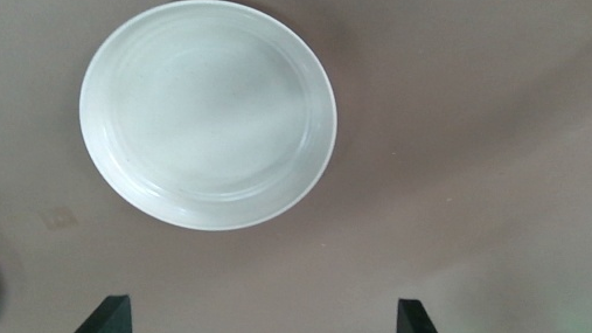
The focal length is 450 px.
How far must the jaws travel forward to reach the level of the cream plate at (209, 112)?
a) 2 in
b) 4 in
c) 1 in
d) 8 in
d
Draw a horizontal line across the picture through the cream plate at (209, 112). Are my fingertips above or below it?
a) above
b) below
b
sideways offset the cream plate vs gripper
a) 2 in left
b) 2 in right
a
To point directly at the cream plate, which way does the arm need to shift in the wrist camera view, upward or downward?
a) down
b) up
b
